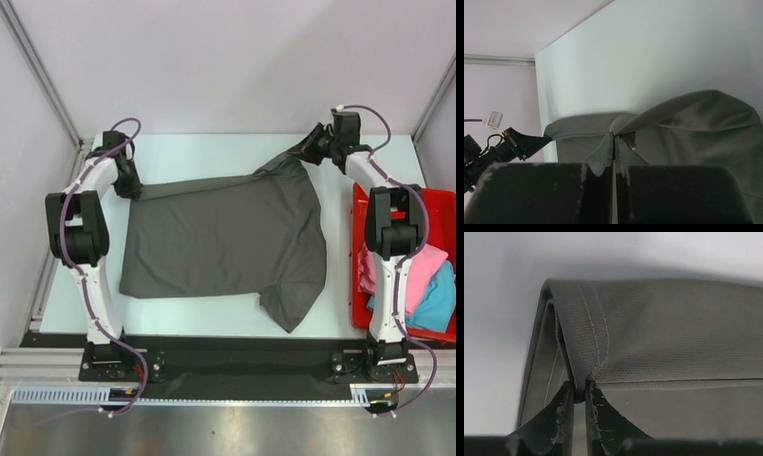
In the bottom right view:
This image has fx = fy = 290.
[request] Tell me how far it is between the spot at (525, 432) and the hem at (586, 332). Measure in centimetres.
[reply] Approximately 6.6 cm.
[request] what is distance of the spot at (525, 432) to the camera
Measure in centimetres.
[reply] Approximately 7.8 cm.
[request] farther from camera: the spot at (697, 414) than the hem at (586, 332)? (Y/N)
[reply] Y.
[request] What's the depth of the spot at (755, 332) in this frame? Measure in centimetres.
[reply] Approximately 17.9 cm.
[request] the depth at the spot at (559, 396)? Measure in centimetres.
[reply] Approximately 11.7 cm.
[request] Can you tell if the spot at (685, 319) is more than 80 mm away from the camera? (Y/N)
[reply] Y.
